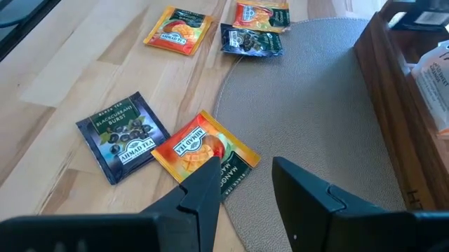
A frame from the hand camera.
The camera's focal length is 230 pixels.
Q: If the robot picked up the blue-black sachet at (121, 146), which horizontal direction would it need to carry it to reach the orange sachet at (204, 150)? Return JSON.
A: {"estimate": "right"}
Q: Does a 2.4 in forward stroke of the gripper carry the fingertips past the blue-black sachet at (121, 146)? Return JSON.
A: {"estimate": false}
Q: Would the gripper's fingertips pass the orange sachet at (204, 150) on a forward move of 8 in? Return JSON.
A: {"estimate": true}
